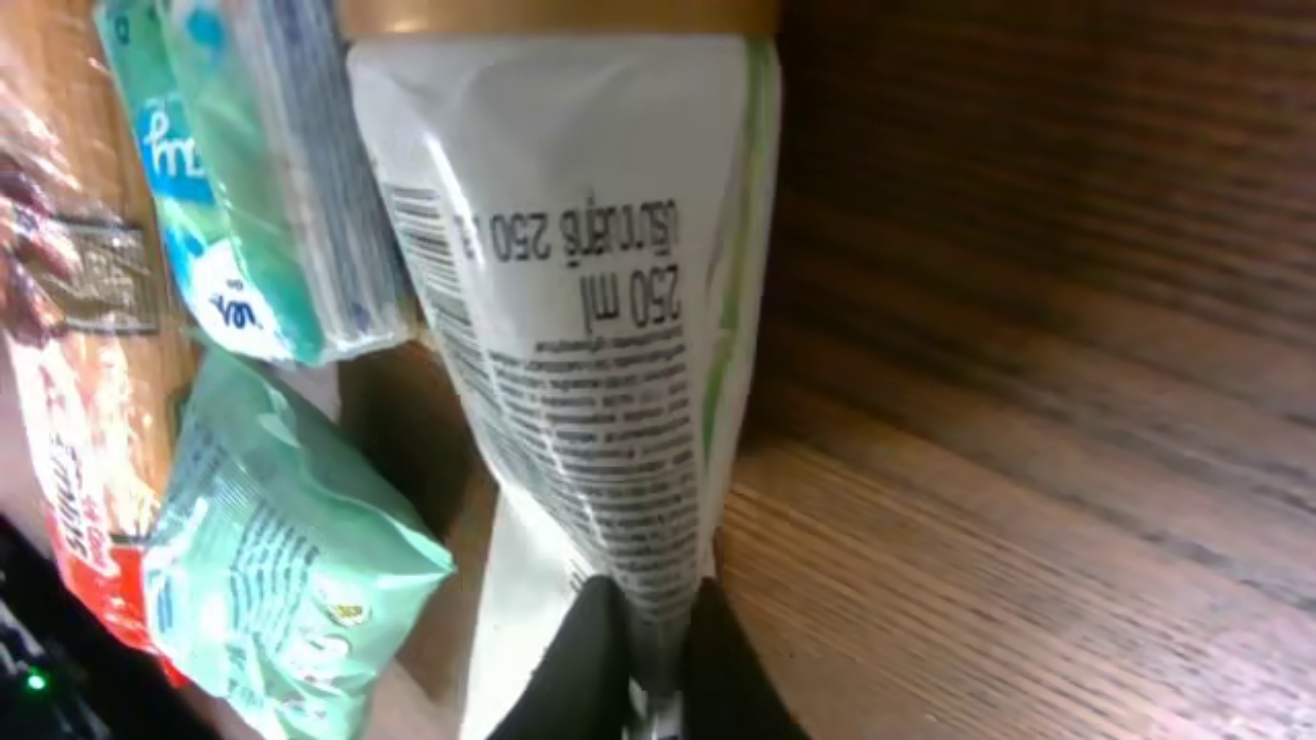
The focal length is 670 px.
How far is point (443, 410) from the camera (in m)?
0.155
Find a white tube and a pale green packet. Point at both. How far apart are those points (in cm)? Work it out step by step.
White tube: at (572, 151), depth ≈ 6.5 cm
Pale green packet: at (295, 568), depth ≈ 14.5 cm
Offset across the image ≈ 9.6 cm
Depth offset = 14.5 - 6.5 = 8.0 cm
Straight-line distance = √(offset across the image² + depth offset²) = √(9.6² + 8.0²) = 12.5 cm
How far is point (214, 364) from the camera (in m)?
0.158
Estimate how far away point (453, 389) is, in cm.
15.1
